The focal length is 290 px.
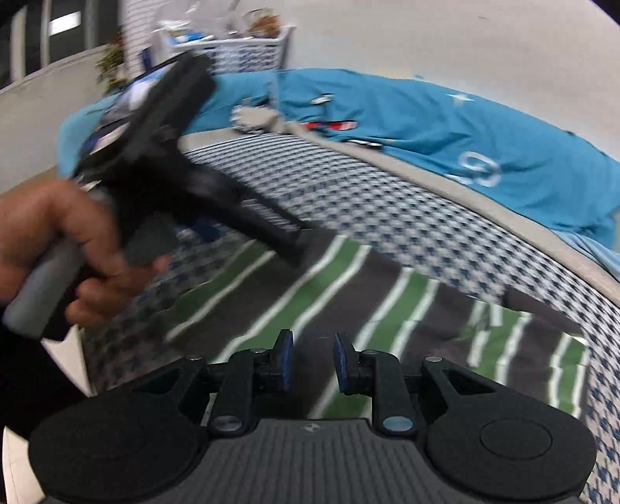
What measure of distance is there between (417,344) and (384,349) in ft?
0.088

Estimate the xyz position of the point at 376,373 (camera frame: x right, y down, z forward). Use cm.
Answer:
(1.9, 3.5, 7.8)

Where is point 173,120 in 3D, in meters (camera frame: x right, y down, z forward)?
(-0.068, -0.067, 0.125)

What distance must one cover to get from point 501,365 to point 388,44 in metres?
0.676

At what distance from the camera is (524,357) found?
171 millimetres

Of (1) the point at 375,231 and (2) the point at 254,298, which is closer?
(2) the point at 254,298

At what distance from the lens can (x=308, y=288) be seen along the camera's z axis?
25.8 centimetres

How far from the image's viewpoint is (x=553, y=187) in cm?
30.9

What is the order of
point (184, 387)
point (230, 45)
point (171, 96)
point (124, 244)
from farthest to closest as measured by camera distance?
point (230, 45), point (124, 244), point (171, 96), point (184, 387)

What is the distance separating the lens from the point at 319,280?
26.7 cm

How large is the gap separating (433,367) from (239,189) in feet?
0.429

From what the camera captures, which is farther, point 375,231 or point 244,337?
point 375,231

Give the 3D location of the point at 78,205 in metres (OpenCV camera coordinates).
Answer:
(-0.113, -0.025, 0.108)

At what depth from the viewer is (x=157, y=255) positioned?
0.553 ft

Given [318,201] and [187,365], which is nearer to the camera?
[187,365]

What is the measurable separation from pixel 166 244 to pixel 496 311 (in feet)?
0.839

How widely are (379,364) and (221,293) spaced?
0.194 meters

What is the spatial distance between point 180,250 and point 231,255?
0.062 m

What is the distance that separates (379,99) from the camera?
51.9 centimetres

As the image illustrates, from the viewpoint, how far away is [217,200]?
0.491ft

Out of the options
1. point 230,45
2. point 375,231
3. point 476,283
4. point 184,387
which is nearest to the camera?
point 184,387

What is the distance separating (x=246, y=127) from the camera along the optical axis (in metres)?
0.675

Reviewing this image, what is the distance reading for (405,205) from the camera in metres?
0.391
